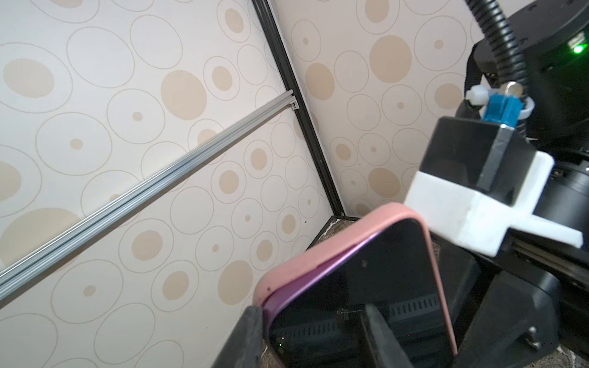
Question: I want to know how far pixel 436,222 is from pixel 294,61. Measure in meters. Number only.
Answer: 0.798

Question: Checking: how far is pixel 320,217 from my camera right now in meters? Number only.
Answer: 0.974

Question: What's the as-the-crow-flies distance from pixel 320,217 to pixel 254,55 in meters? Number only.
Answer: 0.544

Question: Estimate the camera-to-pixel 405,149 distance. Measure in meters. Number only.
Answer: 0.727

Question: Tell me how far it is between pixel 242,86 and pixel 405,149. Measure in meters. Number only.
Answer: 0.479

